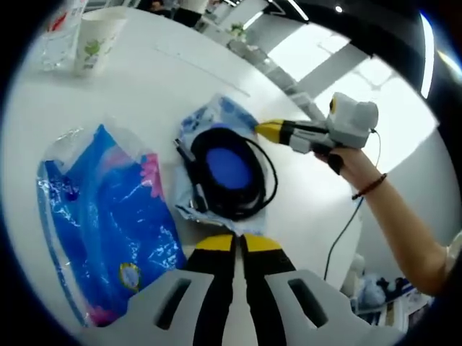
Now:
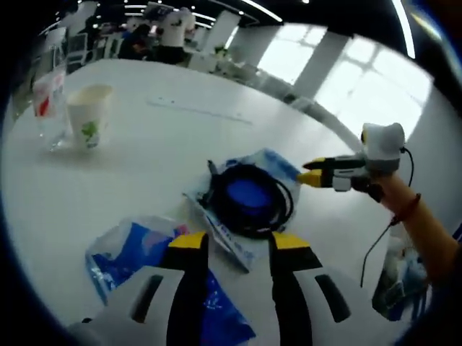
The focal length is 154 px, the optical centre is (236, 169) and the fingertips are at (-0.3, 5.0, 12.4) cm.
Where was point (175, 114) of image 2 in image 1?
[178, 64]
